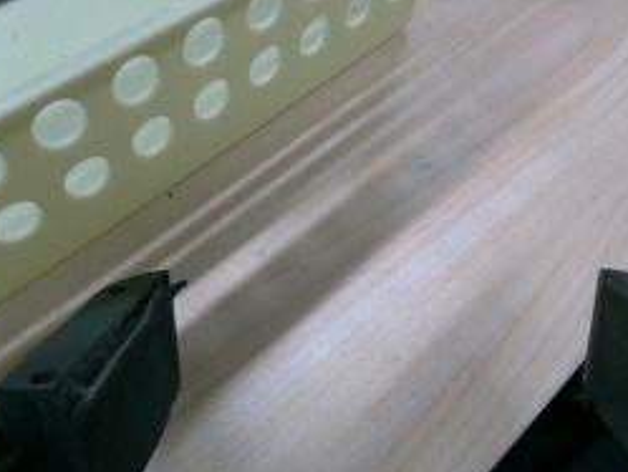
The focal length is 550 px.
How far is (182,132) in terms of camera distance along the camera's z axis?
0.12 meters

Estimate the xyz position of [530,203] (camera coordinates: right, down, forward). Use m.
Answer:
(0.055, -0.008, 0.137)

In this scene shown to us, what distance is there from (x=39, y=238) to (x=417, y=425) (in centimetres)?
8.5

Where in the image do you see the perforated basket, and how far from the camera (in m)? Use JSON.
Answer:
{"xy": [59, 119], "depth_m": 0.093}

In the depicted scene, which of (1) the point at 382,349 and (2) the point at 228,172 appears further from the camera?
(2) the point at 228,172

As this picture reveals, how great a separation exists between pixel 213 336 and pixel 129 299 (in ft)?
0.12

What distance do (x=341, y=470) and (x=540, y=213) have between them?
0.08 metres

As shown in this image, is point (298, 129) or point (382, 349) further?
point (298, 129)

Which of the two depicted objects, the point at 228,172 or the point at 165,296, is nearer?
the point at 165,296

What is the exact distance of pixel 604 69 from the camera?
0.16 meters

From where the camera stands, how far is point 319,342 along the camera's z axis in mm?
117

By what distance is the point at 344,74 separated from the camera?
0.15 m

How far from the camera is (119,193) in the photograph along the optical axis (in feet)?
0.39

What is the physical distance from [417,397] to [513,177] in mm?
64

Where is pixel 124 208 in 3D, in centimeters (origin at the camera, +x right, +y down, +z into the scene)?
(-4.2, -0.6, 12.5)

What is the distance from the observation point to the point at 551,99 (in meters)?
0.15

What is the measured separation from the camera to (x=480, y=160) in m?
0.14

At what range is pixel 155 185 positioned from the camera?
5.01 inches
